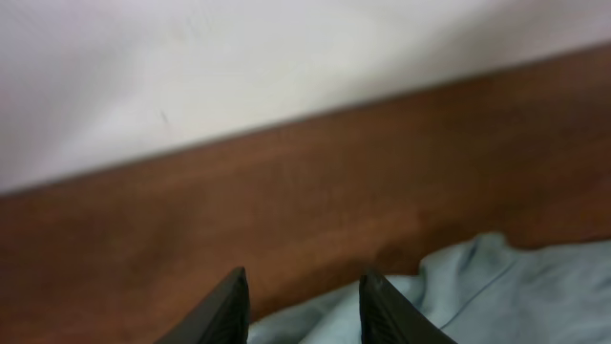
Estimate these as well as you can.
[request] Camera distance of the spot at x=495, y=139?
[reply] ~23.2 cm.
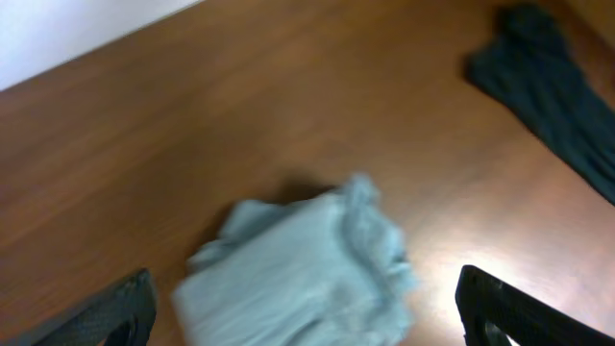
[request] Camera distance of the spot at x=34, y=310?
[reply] ~27.7 cm.
